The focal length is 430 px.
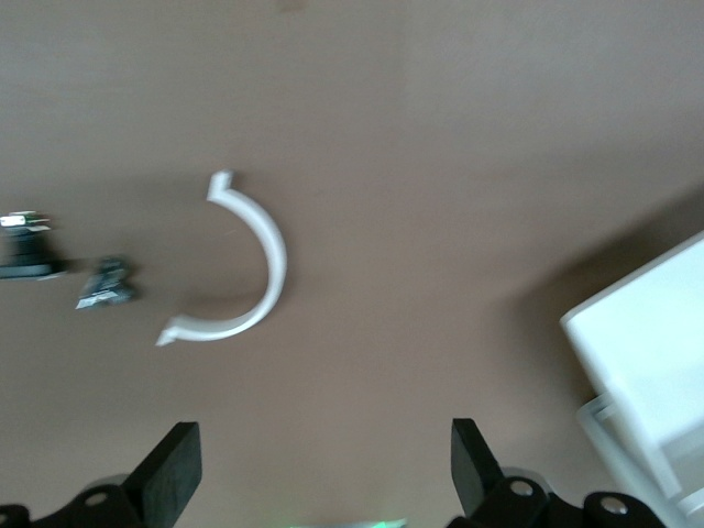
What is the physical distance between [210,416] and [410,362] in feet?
0.820

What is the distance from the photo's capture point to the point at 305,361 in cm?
49.5

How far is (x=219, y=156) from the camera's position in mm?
410

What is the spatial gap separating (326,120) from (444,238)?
0.561 feet

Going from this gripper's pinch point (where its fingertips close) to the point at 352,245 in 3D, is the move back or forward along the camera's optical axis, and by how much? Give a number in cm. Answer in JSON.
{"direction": "forward", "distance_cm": 28.6}

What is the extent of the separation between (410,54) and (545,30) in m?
0.126

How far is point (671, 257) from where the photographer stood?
0.393 metres

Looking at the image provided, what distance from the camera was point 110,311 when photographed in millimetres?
458

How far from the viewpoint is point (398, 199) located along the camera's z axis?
43.6 centimetres

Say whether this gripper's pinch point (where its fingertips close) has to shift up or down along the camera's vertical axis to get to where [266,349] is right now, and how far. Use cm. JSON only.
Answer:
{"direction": "down", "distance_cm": 3.0}

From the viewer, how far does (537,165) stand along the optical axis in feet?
1.417

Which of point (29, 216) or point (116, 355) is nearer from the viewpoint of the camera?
point (29, 216)

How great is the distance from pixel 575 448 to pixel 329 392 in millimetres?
345

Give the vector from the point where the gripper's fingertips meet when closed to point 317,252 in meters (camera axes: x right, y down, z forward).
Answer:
(-0.030, -0.079, 0.286)

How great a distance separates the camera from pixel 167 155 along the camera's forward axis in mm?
407

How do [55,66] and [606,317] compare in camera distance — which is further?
[606,317]

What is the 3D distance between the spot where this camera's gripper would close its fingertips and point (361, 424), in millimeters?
391

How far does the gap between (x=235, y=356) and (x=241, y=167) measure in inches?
8.42

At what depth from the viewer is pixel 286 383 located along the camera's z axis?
504 mm

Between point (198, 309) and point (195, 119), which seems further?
point (198, 309)

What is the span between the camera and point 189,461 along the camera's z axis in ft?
0.465

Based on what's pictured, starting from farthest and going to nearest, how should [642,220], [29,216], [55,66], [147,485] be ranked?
1. [642,220]
2. [29,216]
3. [55,66]
4. [147,485]

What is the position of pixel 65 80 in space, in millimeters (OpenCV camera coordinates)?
(-260, -168, 378)

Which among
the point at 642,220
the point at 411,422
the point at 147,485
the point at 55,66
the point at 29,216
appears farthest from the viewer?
the point at 411,422

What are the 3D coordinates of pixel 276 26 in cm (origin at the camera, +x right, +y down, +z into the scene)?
(-7.0, -21.4, 37.5)

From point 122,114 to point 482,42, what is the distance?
1.111ft

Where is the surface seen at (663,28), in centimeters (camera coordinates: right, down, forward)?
(28.7, -22.4, 39.5)
